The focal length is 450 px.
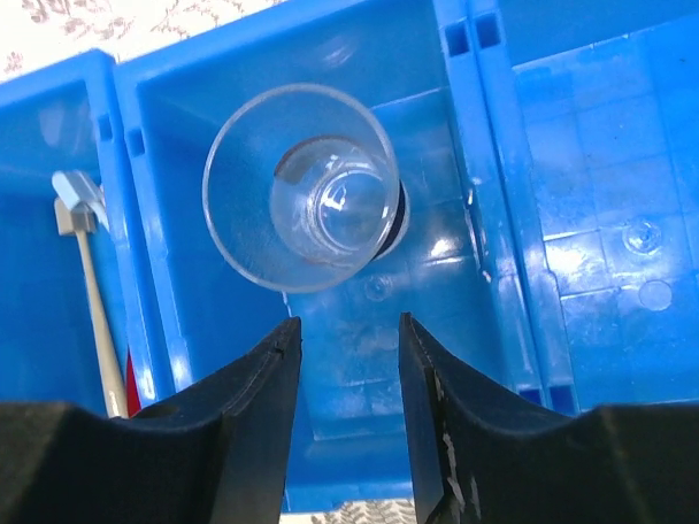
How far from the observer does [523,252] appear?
159 millimetres

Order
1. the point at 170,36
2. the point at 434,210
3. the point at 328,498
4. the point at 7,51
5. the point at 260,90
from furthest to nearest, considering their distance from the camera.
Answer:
the point at 7,51 → the point at 170,36 → the point at 434,210 → the point at 328,498 → the point at 260,90

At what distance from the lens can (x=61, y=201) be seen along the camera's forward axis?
32.0 centimetres

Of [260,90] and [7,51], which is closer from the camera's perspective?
[260,90]

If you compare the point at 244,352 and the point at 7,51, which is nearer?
the point at 244,352

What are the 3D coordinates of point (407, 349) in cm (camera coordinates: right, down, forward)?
(1.6, 2.4, 12.3)

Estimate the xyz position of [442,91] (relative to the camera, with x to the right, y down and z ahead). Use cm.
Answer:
(5.5, -10.1, 26.7)

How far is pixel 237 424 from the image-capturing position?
0.07m

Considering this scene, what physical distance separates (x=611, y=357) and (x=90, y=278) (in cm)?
35.0

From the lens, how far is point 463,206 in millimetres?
269

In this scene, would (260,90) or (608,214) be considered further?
(608,214)

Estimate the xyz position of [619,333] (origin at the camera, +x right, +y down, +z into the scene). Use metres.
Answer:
(0.152, 0.041, 0.251)

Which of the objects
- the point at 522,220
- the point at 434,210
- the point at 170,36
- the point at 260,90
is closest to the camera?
the point at 522,220

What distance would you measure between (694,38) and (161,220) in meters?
0.29

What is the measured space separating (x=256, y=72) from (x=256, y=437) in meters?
0.17

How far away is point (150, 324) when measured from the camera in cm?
20.2

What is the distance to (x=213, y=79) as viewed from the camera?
20.6 cm

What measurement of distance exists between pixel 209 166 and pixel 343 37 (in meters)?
0.08

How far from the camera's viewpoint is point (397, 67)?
227 mm

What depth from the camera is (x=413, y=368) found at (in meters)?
0.11

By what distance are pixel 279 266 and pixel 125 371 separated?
0.665ft

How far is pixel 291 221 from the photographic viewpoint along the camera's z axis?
24.5 cm

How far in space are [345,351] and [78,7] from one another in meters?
0.32
